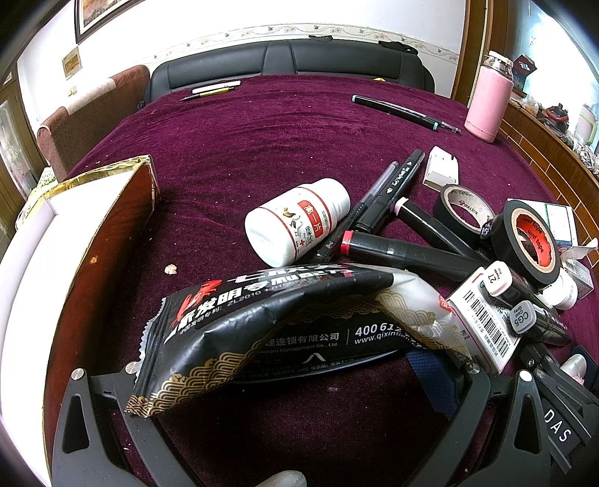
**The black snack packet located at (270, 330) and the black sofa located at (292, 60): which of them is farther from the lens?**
the black sofa

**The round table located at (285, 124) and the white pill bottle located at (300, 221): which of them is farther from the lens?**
the round table

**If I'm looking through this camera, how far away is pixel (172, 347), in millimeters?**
about 63 millimeters

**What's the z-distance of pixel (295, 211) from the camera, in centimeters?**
about 11.1 centimeters

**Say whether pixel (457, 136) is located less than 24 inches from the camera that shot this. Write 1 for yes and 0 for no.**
1

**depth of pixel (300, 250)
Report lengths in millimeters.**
about 113 millimeters

